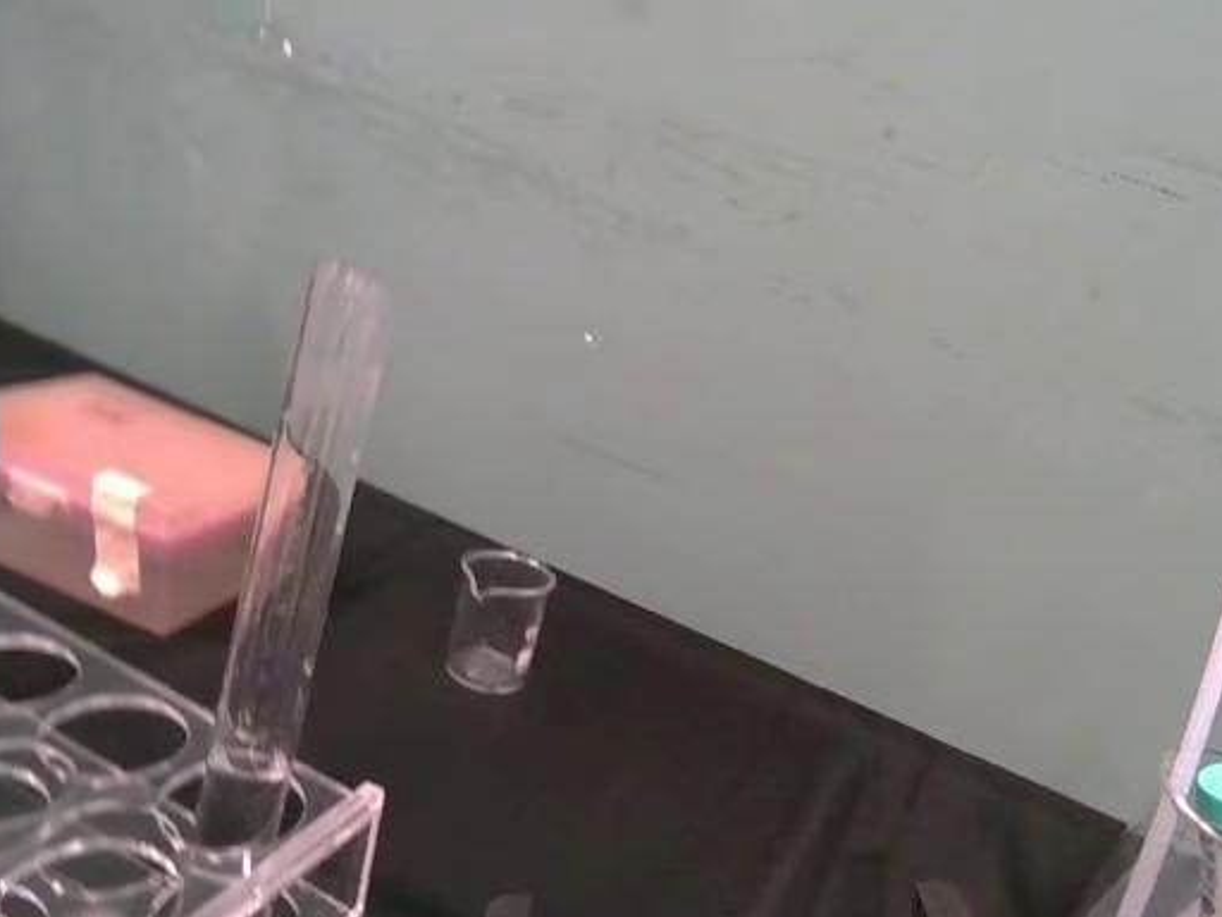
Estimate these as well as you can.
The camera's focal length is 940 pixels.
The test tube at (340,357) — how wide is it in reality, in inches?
0.7
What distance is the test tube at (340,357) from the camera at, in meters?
0.192
